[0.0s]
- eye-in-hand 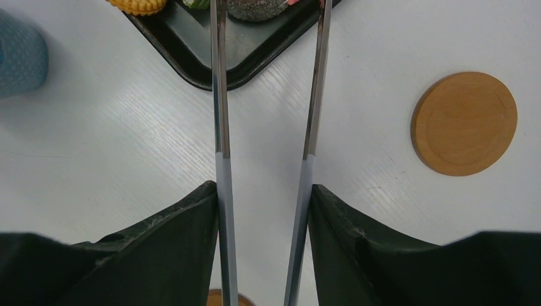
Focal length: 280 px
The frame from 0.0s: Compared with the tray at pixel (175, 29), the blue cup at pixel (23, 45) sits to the left in the photo.
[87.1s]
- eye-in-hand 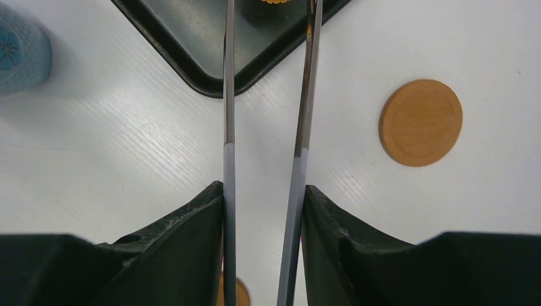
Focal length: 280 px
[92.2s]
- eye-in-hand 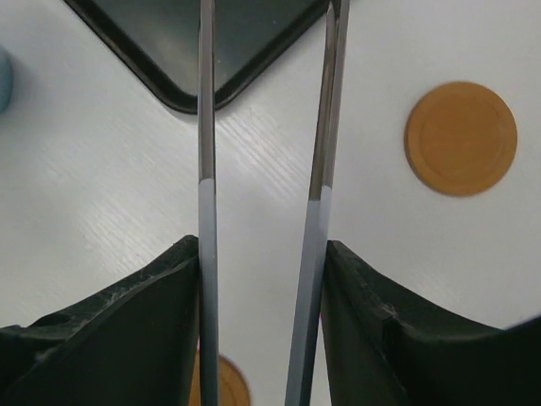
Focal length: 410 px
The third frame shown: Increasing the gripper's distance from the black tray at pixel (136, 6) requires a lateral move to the right.
